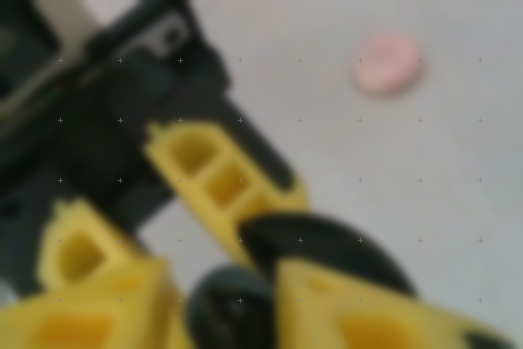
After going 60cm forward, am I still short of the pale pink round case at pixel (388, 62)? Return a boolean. False
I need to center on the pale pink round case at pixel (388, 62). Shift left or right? right
